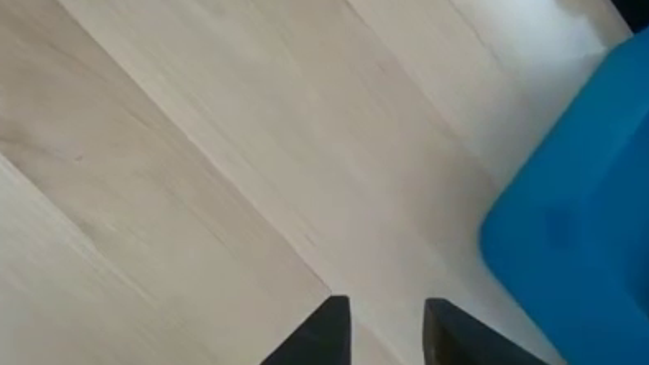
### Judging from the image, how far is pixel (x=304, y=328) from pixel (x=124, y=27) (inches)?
5.8

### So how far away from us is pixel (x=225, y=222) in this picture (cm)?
19.3

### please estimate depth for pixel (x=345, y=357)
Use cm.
8.3

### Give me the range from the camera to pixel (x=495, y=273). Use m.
0.232

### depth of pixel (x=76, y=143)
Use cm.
17.9

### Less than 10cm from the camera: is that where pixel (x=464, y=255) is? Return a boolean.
false

